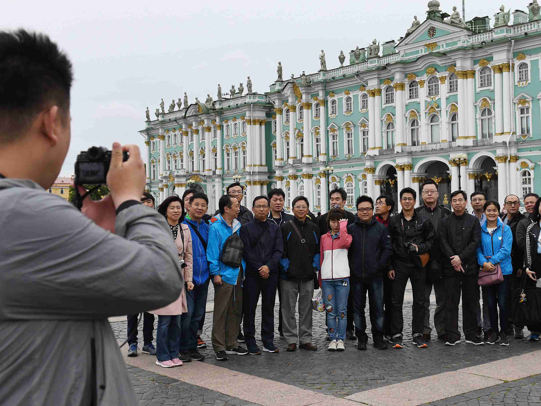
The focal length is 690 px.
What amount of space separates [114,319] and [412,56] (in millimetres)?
44783

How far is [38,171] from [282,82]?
211 ft

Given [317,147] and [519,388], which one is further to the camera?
[317,147]

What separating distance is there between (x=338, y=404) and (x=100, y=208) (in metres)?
4.25

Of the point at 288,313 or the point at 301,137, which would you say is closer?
the point at 288,313

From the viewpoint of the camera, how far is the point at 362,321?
8234mm

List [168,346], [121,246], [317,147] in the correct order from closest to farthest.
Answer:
1. [121,246]
2. [168,346]
3. [317,147]

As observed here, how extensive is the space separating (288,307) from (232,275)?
0.86 meters

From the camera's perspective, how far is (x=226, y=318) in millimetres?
8207

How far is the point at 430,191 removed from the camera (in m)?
8.90

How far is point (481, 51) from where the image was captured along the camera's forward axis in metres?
46.4

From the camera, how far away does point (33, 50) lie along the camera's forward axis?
159 centimetres

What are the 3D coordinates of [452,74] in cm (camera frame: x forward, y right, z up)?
(4833, 1298, 919)

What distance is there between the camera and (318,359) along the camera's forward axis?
7.68m

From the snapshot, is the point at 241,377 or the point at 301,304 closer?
the point at 241,377

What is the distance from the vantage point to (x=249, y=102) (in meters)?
66.8

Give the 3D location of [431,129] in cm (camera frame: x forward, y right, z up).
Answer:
(5030, 1195, 546)

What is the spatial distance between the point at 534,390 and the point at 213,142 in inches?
2668

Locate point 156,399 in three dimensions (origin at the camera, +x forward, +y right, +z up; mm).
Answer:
(6023, -978, -1688)

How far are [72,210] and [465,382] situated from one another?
5504 millimetres

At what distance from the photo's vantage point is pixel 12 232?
1386mm

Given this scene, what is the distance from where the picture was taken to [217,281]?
804 centimetres

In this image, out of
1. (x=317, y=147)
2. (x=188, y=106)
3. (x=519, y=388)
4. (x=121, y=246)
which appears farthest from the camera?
(x=188, y=106)
